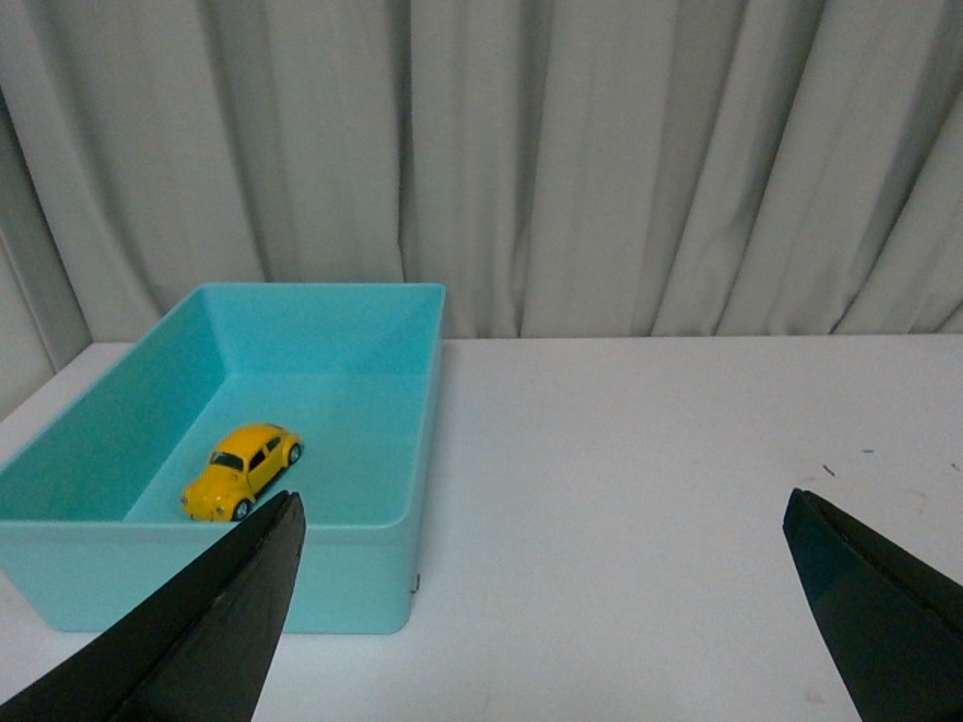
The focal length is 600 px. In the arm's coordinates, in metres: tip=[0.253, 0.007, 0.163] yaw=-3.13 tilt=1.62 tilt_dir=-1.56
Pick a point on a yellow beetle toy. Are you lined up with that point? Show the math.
Yellow beetle toy: at (243, 470)
Spot straight below the gripper: below the image
Offset right in the image: about -0.171 m
Offset up in the image: about 0.261 m
Image right, in the arm's axes = (cos(yaw), sin(yaw)) = (cos(-3.13), sin(-3.13)) = (-1.000, -0.012)
Image up, in the arm's axes = (-sin(yaw), cos(yaw)) = (0.012, -1.000)
Move = offset right * image right + offset up * image up = -0.171 * (-1.000, -0.012) + 0.261 * (0.012, -1.000) = (0.174, -0.259) m
New position = tip + move = (0.253, 0.007) + (0.174, -0.259) = (0.427, -0.252) m
Length of the move = sqrt(0.174^2 + (-0.259)^2) = 0.312 m
Lined up (within 0.02 m)? 0.312 >= 0.02, so no
